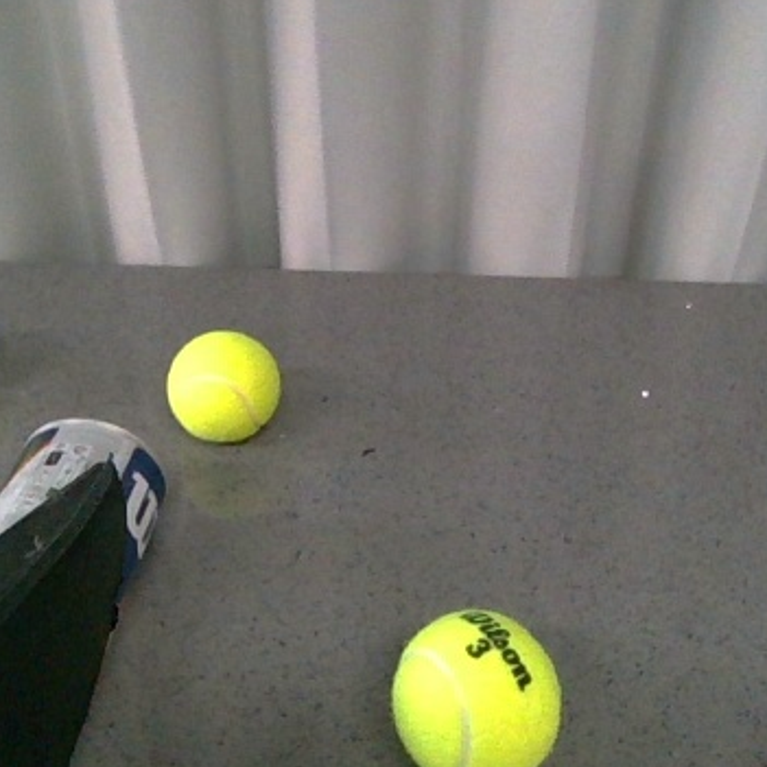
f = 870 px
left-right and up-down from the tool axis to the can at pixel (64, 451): Left 0.173 metres, then down 0.204 metres
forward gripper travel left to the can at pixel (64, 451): 0.250 metres
